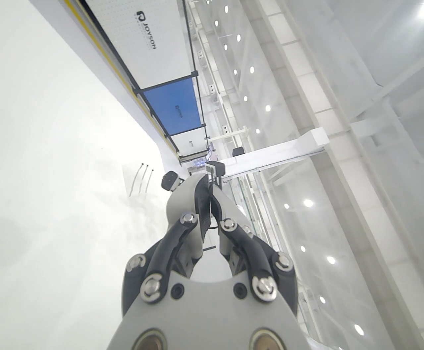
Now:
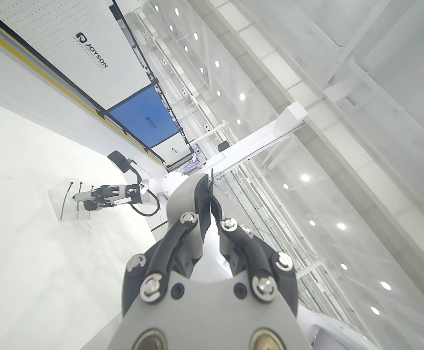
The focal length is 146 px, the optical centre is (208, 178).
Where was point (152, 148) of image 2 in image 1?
[171, 136]
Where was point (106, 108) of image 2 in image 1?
[141, 88]
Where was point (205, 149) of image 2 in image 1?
[217, 150]
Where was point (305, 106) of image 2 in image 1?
[329, 134]
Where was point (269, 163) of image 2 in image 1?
[276, 180]
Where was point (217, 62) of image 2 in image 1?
[253, 68]
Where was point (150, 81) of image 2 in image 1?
[190, 73]
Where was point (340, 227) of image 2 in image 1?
[329, 260]
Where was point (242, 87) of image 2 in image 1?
[270, 98]
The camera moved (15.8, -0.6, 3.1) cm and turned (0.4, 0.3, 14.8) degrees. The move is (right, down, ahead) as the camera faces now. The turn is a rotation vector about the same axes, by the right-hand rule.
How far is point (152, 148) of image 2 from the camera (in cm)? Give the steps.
Same point in image 1: (171, 136)
Lens distortion: small
Corrected for the turn = (171, 136) rotated by (-0.4, -0.3, -14.8) degrees = (161, 148)
Shift in x = 161 - 152 = 9 px, too small to triangulate
Estimated depth ~ 275.7 cm
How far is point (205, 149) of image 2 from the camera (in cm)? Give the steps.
Same point in image 1: (217, 150)
Lens distortion: small
Corrected for the turn = (217, 150) rotated by (-0.4, -0.3, -14.8) degrees = (209, 150)
Shift in x = 209 - 205 = 4 px, too small to triangulate
Estimated depth ~ 484.1 cm
